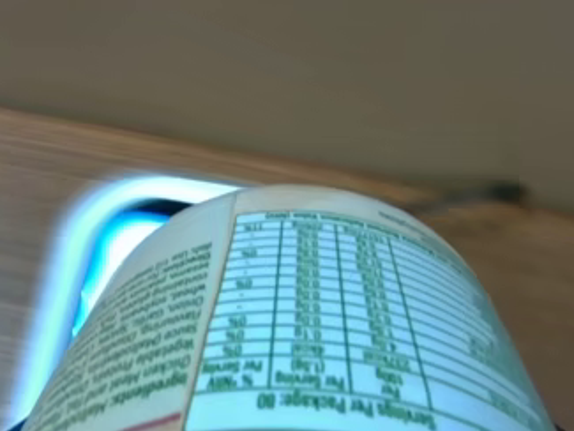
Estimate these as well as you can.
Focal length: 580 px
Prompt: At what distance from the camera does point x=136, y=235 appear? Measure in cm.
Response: 14.3 centimeters

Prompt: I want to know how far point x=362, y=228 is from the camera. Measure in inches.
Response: 3.2 inches

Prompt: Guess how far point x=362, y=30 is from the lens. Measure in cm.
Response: 20.0 centimeters

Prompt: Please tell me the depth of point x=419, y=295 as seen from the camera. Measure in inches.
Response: 2.8 inches

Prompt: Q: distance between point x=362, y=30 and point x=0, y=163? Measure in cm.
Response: 17.0 centimeters

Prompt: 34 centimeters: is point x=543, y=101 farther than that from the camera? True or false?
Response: false

